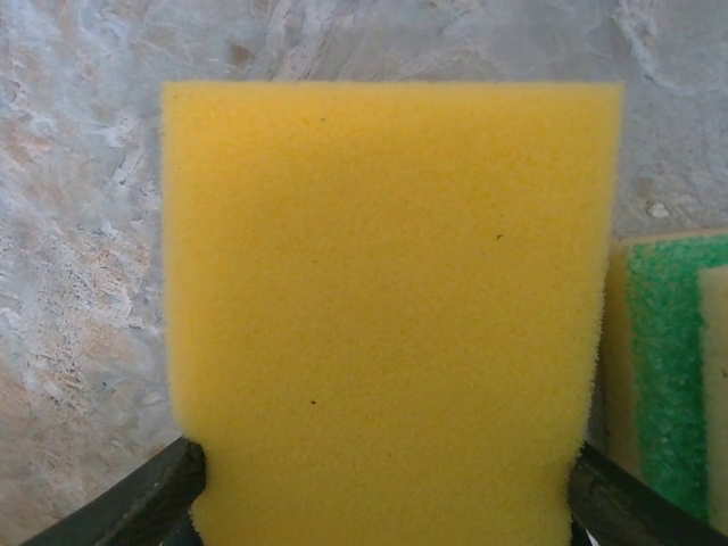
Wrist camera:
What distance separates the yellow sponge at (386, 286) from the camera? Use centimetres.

7.0 cm.

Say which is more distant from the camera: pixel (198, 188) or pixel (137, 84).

Pixel (137, 84).

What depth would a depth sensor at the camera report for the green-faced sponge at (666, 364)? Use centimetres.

7.3 cm.

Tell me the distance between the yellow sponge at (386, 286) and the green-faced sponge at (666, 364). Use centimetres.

4.9 cm.

